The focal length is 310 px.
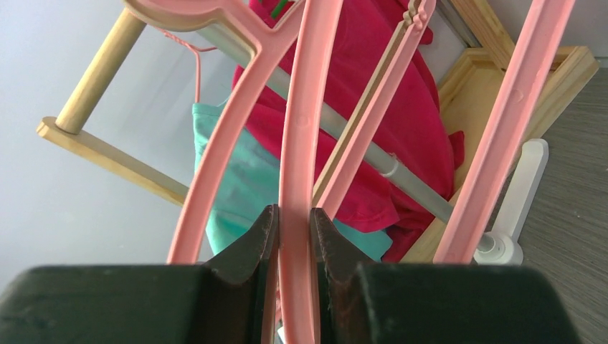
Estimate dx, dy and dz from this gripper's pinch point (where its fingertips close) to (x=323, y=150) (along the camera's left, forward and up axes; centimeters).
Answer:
(-2.9, 20.8, 4.7)

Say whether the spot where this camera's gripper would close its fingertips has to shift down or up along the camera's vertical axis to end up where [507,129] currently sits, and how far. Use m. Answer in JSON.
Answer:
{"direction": "up", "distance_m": 0.040}

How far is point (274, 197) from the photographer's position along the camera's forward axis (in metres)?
0.330

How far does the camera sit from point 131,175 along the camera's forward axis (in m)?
0.421

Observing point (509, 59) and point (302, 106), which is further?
point (509, 59)

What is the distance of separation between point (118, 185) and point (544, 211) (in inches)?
26.84

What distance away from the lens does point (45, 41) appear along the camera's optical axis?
44.5 cm

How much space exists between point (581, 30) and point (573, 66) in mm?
64

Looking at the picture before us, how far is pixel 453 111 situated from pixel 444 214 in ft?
1.188

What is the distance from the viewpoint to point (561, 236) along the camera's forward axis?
40.1 centimetres

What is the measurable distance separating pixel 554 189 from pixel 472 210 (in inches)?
15.65

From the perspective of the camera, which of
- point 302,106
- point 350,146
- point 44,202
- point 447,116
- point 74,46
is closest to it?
point 302,106

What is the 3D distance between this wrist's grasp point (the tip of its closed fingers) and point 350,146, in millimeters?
93

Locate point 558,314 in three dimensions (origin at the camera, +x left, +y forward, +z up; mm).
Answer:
(-26, 31, -14)

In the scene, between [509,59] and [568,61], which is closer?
[568,61]

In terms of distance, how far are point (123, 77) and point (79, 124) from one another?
0.436 feet

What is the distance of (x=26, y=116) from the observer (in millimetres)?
472

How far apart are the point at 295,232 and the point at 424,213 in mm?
424

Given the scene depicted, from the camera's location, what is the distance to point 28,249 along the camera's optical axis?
546 millimetres

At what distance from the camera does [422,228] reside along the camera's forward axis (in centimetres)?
51.3

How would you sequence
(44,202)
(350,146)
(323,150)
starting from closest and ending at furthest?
(350,146), (323,150), (44,202)

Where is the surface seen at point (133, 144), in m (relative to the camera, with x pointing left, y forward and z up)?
(0.288, 0.533, 0.054)

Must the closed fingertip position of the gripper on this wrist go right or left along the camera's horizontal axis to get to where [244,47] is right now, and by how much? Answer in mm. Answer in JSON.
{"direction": "left", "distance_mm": 40}

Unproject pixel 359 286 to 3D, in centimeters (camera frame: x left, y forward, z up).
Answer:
(-0.7, 3.7, -1.3)

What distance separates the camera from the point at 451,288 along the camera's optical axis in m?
0.032

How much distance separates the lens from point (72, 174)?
522 millimetres
